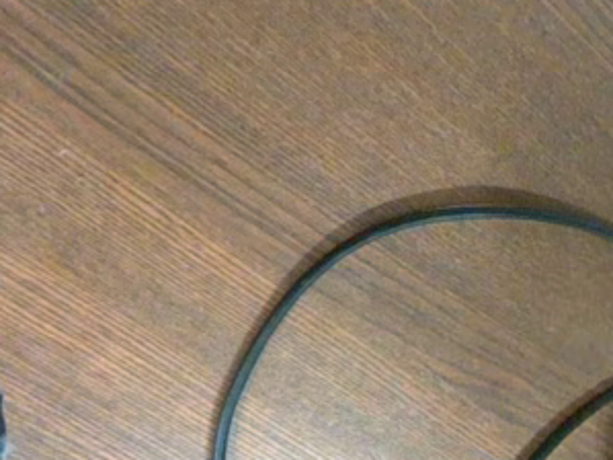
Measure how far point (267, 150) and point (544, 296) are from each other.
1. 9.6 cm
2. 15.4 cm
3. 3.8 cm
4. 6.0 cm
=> 2. 15.4 cm
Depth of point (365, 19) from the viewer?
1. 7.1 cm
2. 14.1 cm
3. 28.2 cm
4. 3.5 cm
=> 3. 28.2 cm
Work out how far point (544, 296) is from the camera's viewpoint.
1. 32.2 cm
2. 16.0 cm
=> 1. 32.2 cm
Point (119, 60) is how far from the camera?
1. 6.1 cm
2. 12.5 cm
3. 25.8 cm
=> 3. 25.8 cm
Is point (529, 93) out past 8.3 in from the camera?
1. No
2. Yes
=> 2. Yes
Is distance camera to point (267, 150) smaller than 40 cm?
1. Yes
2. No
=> 1. Yes
